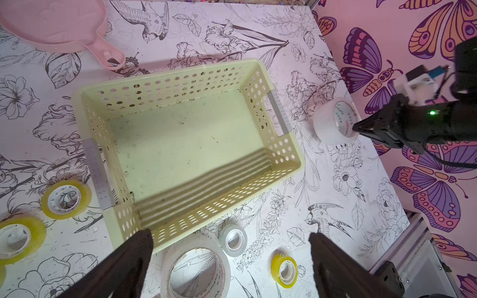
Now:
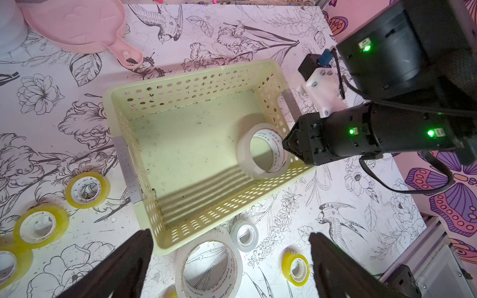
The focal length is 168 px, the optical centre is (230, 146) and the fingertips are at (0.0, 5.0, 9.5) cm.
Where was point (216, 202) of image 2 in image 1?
[198, 204]
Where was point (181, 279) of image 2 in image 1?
[167, 288]
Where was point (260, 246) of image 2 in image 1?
[249, 250]
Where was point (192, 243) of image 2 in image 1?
[178, 251]
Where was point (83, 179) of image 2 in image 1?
[61, 187]
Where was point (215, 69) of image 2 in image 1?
[197, 68]
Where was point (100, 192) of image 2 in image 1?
[80, 200]
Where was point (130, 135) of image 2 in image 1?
[105, 136]
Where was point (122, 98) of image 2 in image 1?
[95, 97]
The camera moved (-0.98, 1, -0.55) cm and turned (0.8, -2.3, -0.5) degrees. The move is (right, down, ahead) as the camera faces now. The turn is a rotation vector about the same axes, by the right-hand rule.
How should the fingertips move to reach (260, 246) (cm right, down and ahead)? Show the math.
Match in image 1: (249, 250)
Lens distortion: small
With the camera's turn undone = (249, 250) rotated by (-0.8, 2.3, 0.5) degrees = (255, 254)
Disparity in y = 254 - 246 = 8 px, too small to triangulate
Depth ≈ 31.0 cm
Right of the camera ≈ 5.6 cm
Down from the camera ≈ 17.5 cm
Offset = (right, down, depth) - fingertips = (5.6, 17.5, 31.0) - (0.0, 5.0, 9.5) = (5.6, 12.5, 21.5) cm
Between the fingers? no
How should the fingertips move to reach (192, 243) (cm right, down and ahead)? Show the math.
Match in image 1: (178, 251)
Lens distortion: small, but non-square pixels can throw off triangulation
Depth ≈ 24.0 cm
Right of the camera ≈ -5.4 cm
Down from the camera ≈ 13.2 cm
Offset = (right, down, depth) - fingertips = (-5.4, 13.2, 24.0) - (0.0, 5.0, 9.5) = (-5.4, 8.2, 14.5) cm
Between the fingers? no
